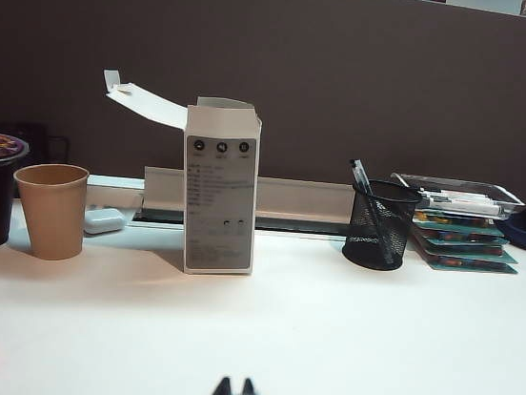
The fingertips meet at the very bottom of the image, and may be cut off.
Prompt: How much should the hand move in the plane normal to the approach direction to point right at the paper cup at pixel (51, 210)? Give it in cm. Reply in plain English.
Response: To center the paper cup at pixel (51, 210) on the tool axis, the gripper moves 23.7 cm to the left and 13.7 cm down.

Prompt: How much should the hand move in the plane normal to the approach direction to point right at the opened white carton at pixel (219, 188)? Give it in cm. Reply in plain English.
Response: The in-plane displacement from the gripper axis to the opened white carton at pixel (219, 188) amounts to 5.7 cm to the left and 11.5 cm down.

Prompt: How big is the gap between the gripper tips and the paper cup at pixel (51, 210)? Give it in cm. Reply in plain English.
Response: The fingertips are 44.2 cm from the paper cup at pixel (51, 210).

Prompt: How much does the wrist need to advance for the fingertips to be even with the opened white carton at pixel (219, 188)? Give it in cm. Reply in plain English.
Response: That'd be 35.8 cm.

